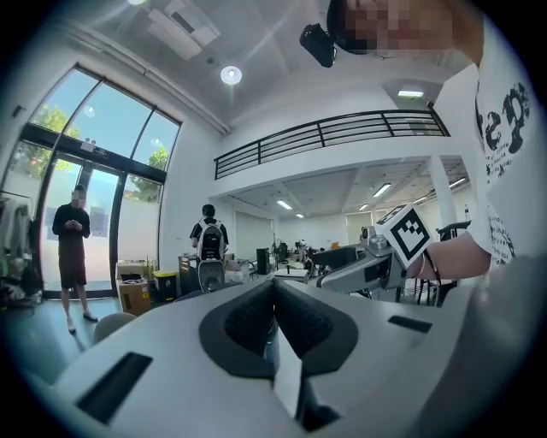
1. Out of pixel (181, 221) and pixel (209, 151), which one is the farther away? Return JSON.
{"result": "pixel (209, 151)"}
2. how far between pixel (181, 221) and pixel (279, 219)
Report lengths in m. Return JSON.
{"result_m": 6.37}
3. Estimate depth: pixel (301, 211). Report lengths in m. Return JSON.
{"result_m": 7.33}
